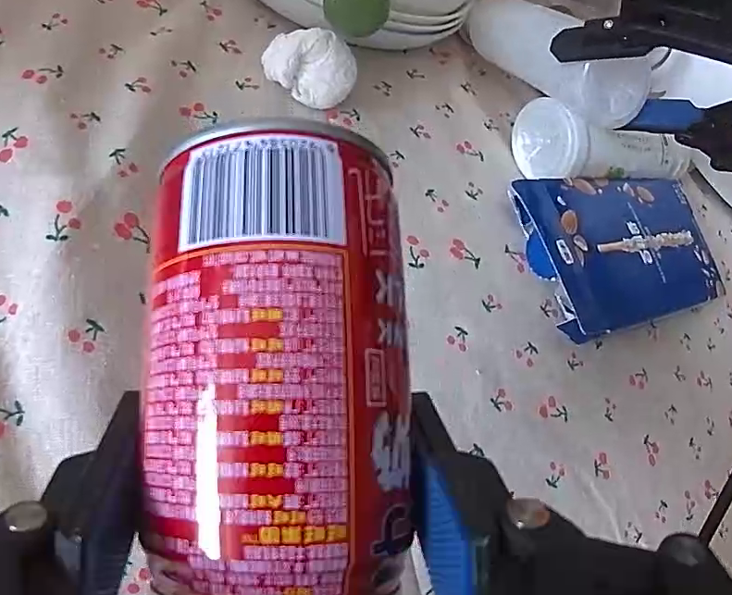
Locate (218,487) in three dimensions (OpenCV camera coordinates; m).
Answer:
(-0.019, 0.026, 0.071)

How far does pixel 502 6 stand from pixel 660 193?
0.16 m

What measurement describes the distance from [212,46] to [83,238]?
13.6 centimetres

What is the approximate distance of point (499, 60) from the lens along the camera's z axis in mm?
326

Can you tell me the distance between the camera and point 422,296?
24.9 cm

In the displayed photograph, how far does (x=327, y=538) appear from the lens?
0.07 m

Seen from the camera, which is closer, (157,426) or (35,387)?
(157,426)

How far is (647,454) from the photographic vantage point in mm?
272

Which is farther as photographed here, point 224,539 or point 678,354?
point 678,354

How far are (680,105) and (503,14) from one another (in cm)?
12.3

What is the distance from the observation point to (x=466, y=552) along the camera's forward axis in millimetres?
73

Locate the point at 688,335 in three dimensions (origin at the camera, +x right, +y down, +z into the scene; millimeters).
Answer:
(216, 28, 336)

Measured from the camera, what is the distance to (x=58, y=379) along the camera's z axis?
16.0cm

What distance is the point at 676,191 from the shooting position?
1.174 feet

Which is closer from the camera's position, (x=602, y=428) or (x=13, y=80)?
(x=13, y=80)

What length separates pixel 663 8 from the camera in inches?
7.22

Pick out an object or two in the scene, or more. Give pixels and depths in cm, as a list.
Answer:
- red can (275,367): 7.5 cm
- cherry-print tablecloth (3,255): 16.7 cm
